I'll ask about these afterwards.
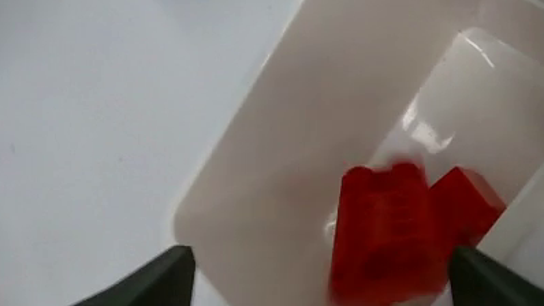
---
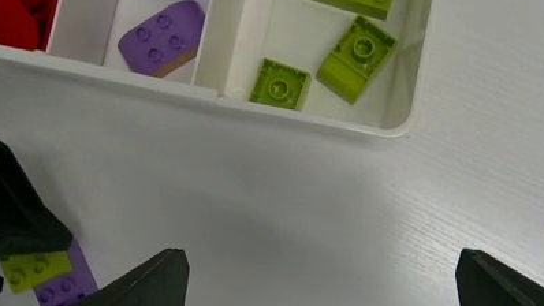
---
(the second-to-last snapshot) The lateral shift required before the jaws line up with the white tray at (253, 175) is three centimetres left.
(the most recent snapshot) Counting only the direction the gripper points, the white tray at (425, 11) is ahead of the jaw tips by eighteen centimetres.
